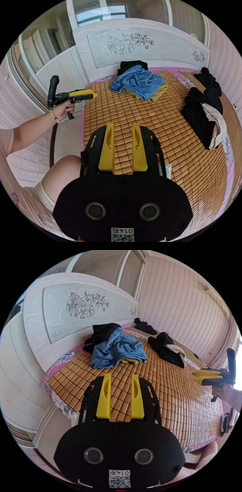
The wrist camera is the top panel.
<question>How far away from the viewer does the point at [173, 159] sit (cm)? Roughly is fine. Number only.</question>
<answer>23</answer>
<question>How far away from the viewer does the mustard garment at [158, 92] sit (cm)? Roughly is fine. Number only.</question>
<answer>40</answer>
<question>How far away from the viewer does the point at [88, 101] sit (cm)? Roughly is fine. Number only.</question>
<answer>46</answer>
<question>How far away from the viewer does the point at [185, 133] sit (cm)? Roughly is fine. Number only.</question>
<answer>27</answer>
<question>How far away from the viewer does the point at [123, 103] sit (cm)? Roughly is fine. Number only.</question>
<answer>41</answer>
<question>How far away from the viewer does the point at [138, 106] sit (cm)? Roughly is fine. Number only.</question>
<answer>39</answer>
